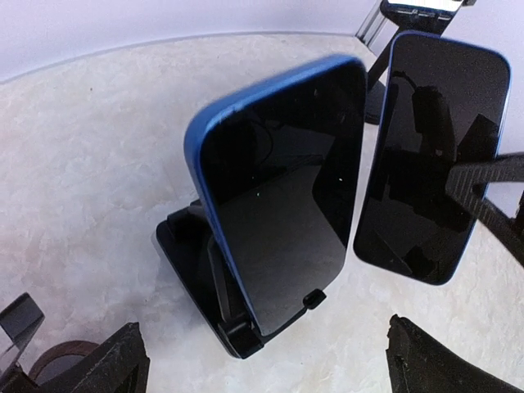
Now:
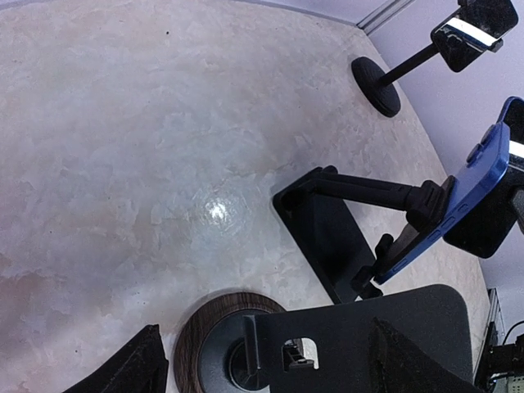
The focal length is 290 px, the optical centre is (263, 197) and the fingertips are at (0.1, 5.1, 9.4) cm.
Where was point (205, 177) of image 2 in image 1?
[89, 210]
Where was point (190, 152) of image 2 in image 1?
[81, 191]
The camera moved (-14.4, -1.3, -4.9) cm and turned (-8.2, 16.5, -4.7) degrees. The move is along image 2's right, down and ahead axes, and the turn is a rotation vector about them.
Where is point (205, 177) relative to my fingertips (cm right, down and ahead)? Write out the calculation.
Match in image 1: (89, 210)
Lens distortion: too large to triangulate
Estimated depth ≈ 19.9 cm
Right of the camera = (x − centre x) × depth ÷ focal length = (205 − 263) × 19.9 ÷ 290 = -4.0 cm
Down from the camera = (y − centre y) × depth ÷ focal length = (177 − 197) × 19.9 ÷ 290 = -1.4 cm
From the fingertips = (right, down, depth) − fingertips = (-4.0, -1.4, 19.9) − (0.1, 5.1, 9.4) = (-4.1, -6.5, 10.5) cm
Between the fingers? no
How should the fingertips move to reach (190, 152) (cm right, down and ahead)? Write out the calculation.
Match in image 1: (81, 191)
Lens distortion: too large to triangulate
Estimated depth ≈ 19.8 cm
Right of the camera = (x − centre x) × depth ÷ focal length = (190 − 263) × 19.8 ÷ 290 = -5.0 cm
Down from the camera = (y − centre y) × depth ÷ focal length = (152 − 197) × 19.8 ÷ 290 = -3.1 cm
From the fingertips = (right, down, depth) − fingertips = (-5.0, -3.1, 19.8) − (0.1, 5.1, 9.4) = (-5.1, -8.2, 10.4) cm
Between the fingers? no
